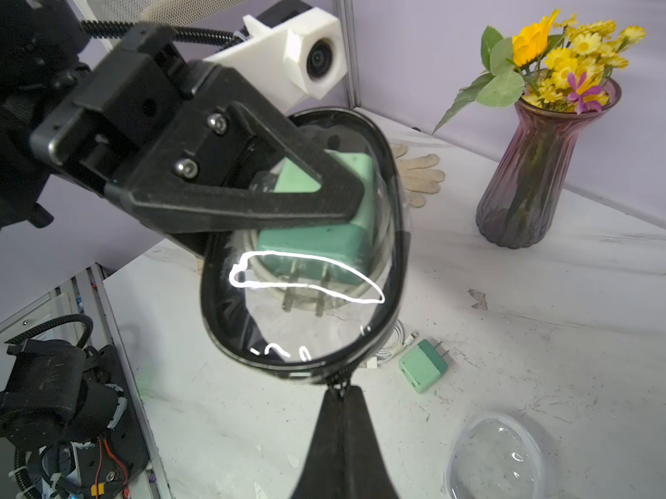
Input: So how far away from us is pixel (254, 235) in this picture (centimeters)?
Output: About 11.0 centimeters.
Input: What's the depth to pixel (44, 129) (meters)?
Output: About 0.097 meters.
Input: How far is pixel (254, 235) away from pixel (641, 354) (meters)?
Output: About 0.469 meters.
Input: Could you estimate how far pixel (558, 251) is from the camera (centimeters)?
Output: About 41.8 centimeters.
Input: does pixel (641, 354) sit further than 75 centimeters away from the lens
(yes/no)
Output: No.
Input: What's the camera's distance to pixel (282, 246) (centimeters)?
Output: About 10.0 centimeters.
